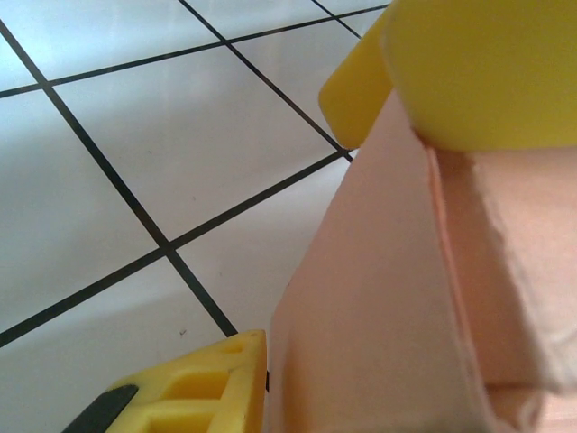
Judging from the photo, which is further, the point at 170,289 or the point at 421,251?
the point at 170,289

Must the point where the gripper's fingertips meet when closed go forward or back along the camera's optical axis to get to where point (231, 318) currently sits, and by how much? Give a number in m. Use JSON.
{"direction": "forward", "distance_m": 0.028}

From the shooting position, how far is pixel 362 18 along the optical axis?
274 millimetres

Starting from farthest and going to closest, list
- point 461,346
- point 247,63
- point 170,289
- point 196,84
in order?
point 247,63 → point 196,84 → point 170,289 → point 461,346

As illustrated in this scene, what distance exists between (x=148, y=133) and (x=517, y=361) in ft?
0.513

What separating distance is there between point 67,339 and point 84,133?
3.41 inches

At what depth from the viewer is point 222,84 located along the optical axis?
189 mm

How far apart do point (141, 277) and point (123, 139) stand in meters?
0.066

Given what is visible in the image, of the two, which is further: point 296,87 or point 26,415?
point 296,87

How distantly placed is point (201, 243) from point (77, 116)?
0.267ft

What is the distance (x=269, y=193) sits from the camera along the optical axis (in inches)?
6.13

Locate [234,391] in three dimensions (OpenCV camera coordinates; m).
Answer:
(-0.009, 0.031, 0.063)

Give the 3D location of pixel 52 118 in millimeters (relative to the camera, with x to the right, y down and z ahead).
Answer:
(-99, -42, 149)

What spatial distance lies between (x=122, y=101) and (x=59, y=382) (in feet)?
0.395

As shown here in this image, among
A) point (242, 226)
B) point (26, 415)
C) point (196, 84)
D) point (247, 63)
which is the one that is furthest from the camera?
point (247, 63)

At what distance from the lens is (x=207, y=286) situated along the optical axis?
126 mm

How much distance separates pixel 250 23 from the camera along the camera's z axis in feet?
0.755

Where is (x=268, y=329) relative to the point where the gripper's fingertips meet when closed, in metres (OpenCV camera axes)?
(-0.008, 0.004, 0.029)

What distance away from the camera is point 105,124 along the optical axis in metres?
0.154

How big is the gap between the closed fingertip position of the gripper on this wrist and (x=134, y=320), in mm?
54

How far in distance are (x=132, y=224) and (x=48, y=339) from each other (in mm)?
45

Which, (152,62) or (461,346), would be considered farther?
(152,62)

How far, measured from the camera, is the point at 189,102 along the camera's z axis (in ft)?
0.574

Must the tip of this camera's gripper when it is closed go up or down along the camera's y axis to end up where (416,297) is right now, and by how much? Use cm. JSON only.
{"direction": "up", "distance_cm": 2.4}

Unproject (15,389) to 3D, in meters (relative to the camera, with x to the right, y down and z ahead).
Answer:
(-0.074, 0.046, 0.096)

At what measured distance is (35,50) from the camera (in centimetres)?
16.8

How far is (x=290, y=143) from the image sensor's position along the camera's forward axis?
0.578ft
